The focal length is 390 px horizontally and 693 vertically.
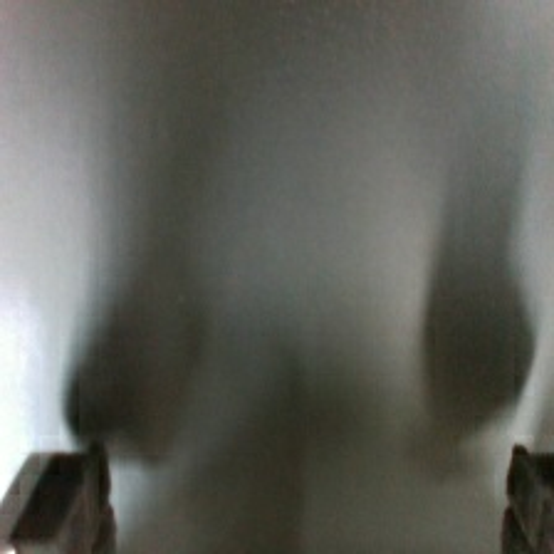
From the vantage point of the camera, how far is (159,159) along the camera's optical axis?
6.7 cm

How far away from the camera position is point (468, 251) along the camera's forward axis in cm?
7.6

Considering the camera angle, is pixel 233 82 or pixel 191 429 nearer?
pixel 233 82

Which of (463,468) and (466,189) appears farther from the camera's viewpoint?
(463,468)

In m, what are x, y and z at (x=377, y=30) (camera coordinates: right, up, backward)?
(0.015, 0.022, -0.062)

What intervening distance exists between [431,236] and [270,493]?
49mm

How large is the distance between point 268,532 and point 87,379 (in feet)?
0.15

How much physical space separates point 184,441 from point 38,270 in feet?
0.11

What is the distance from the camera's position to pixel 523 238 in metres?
0.07

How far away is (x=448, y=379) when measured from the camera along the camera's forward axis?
85 millimetres

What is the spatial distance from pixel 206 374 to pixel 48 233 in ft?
0.11

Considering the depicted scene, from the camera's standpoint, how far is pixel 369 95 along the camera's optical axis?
6.5 centimetres

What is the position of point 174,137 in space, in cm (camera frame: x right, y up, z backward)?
(-1.8, 1.3, -6.6)

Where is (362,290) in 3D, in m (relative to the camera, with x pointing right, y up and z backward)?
(0.016, -0.002, -0.077)

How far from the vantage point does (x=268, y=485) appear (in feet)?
0.30

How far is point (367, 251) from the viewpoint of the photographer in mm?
75

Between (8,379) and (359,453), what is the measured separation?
7.5cm

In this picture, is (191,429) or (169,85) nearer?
(169,85)

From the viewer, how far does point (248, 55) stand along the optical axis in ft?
0.20

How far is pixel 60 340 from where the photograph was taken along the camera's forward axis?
0.252 ft

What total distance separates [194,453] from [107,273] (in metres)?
0.03
